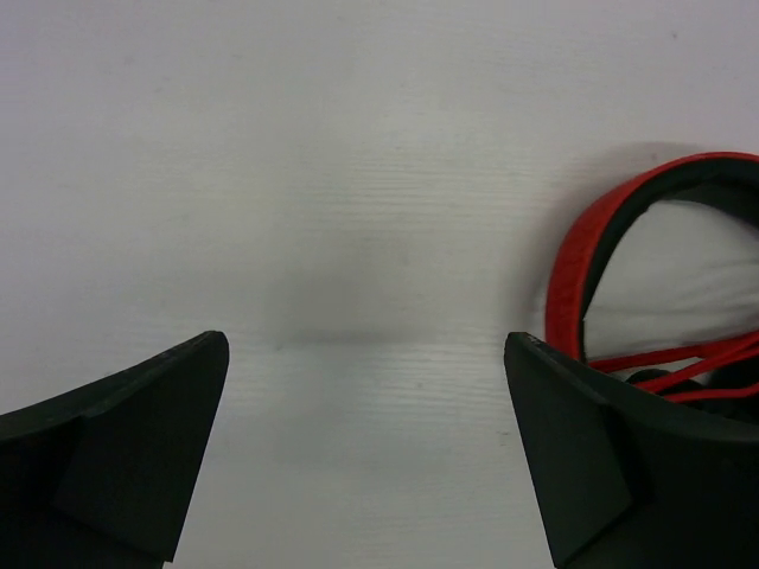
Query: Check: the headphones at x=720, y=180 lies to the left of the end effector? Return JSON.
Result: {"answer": false}
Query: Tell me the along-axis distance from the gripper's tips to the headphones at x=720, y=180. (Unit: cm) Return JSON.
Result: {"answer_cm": 9.3}
